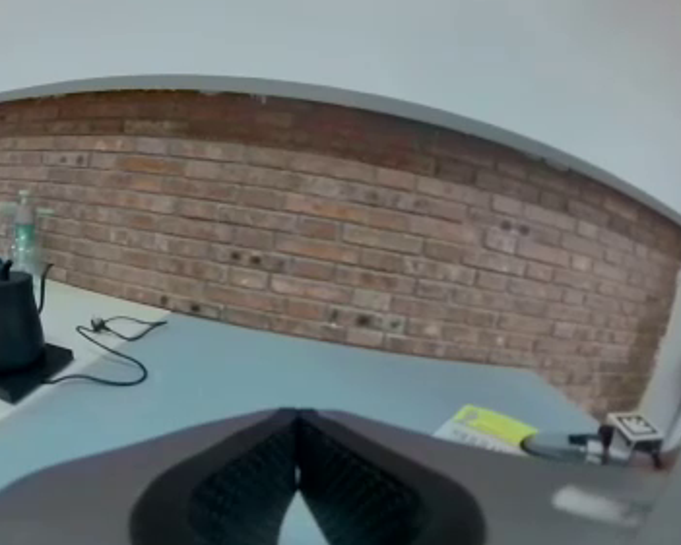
How far is the spot at column 169, row 72 from me, looking through this camera?
Answer:
Its depth is about 56.9 cm.
Give the 3D distance separating the spot at column 348, row 125 and the spot at column 169, row 72.
Answer:
Roughly 49.1 cm in a straight line.
What's the straight distance from the spot at column 408, row 311 over to the spot at column 231, row 392?
Answer:
It's about 54.5 cm.
Out of the spot at column 408, row 311 and the spot at column 470, row 103, which one is the farther away?
Answer:
That's the spot at column 408, row 311.
The spot at column 231, row 392 is how far from the camera?
Answer:
About 50.1 cm.
Work out how far the spot at column 295, row 127 is from the spot at column 470, row 103.
Answer:
roughly 45.4 cm
Camera-to-spot at column 295, row 127 range?
Answer:
About 74.5 cm.
the depth at the spot at column 454, row 206?
Answer:
About 82.1 cm from the camera.
